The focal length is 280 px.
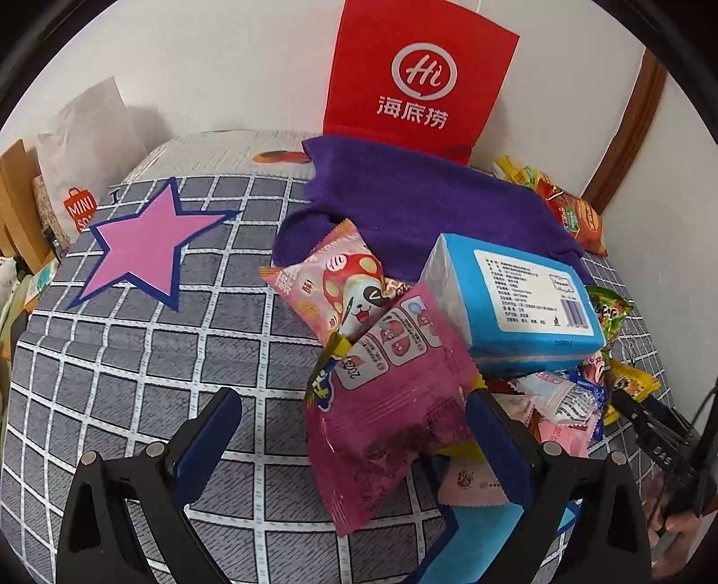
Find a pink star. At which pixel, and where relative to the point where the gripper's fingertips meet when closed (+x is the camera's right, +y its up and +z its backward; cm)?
[139, 243], offset (-20.2, 10.0, -6.6)

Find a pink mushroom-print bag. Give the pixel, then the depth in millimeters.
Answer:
(332, 283), 148 millimeters

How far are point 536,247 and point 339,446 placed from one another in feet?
1.163

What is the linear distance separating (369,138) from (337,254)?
0.270m

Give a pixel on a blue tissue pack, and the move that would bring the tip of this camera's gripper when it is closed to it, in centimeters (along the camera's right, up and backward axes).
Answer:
[516,297], offset (10.6, 4.5, -2.7)

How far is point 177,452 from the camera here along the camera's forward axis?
62 millimetres

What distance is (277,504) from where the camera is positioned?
115mm

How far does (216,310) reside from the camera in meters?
0.177

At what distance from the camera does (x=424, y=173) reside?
332mm

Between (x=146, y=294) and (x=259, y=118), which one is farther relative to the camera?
(x=259, y=118)

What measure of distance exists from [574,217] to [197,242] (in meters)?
0.534

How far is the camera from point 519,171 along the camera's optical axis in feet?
1.248

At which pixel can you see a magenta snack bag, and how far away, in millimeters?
[386, 418], 102 millimeters

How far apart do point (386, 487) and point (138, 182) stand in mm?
395

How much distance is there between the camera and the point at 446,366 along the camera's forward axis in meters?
0.119

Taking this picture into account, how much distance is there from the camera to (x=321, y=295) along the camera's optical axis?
155 mm

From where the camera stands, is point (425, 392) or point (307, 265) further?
point (307, 265)

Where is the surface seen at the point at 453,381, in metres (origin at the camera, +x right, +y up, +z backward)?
(0.044, -0.031, -0.115)

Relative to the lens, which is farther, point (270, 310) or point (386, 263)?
point (386, 263)

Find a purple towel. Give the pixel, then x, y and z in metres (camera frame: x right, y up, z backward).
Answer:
(418, 211), at (0.070, 0.111, -0.285)

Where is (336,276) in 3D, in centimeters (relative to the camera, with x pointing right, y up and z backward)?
(-0.9, 1.9, -14.6)

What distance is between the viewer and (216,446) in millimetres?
80
